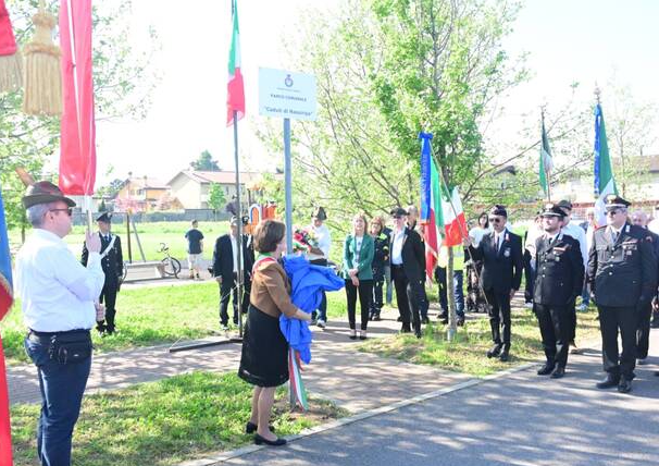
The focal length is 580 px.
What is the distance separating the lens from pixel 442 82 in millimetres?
10276

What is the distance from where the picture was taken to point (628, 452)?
15.8 feet

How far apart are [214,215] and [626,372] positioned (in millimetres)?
66723

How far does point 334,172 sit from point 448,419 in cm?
824

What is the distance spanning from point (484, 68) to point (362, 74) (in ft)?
9.19

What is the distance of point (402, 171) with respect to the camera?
11.0 m

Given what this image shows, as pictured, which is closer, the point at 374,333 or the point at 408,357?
the point at 408,357

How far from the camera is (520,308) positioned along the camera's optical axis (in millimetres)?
12170

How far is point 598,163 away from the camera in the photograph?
11103mm

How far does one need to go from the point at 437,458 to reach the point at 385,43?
9349 mm

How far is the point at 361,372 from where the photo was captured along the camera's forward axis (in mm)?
7502

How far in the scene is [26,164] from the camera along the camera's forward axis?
9532 mm

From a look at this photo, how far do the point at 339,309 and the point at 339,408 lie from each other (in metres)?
6.55

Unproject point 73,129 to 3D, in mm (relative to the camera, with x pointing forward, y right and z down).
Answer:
(5196, -2310, -937)

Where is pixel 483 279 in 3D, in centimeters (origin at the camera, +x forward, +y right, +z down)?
(806, 215, 65)

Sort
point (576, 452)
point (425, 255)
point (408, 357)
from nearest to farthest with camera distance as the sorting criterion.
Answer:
point (576, 452), point (408, 357), point (425, 255)

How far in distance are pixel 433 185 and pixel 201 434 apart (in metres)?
5.20

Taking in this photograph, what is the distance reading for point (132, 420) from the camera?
18.8 ft

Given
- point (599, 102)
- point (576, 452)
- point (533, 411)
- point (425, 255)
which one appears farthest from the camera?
point (599, 102)

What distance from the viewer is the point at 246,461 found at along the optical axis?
481 centimetres

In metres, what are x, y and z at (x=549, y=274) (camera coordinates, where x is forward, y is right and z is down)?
(7.15, 2.73, 0.52)

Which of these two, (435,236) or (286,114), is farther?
(435,236)

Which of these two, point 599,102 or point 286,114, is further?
point 599,102
